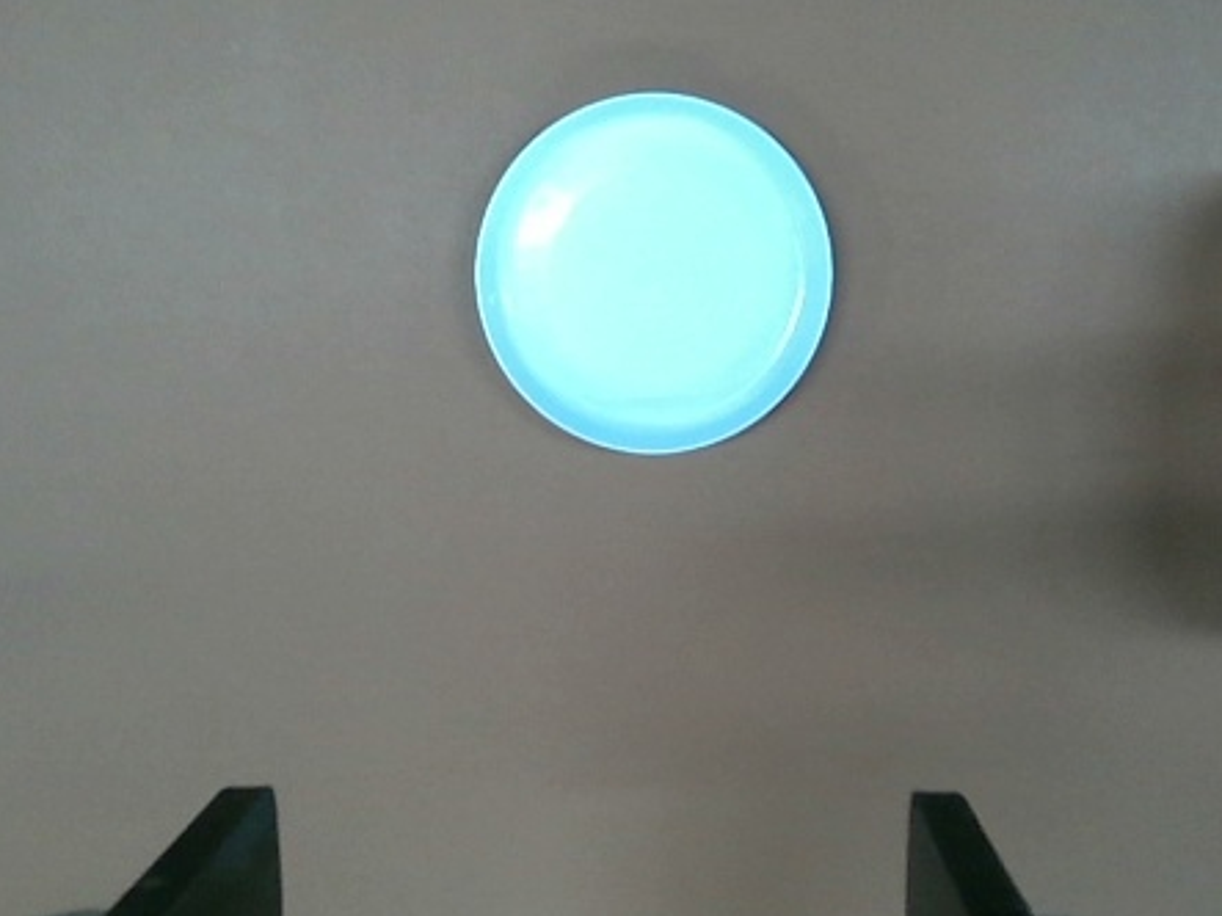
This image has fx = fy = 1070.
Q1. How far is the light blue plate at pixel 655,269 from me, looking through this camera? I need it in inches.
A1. 22.4

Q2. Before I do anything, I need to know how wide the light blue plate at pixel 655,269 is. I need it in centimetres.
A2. 18.6

